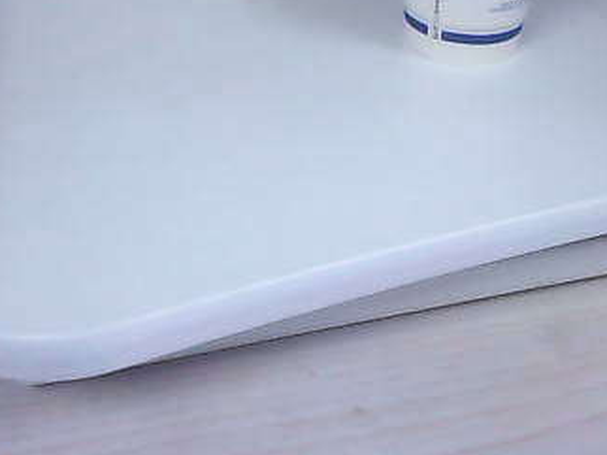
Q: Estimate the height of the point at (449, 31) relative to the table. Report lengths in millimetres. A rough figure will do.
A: 15 mm
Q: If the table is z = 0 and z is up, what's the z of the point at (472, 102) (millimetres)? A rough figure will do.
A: 0 mm
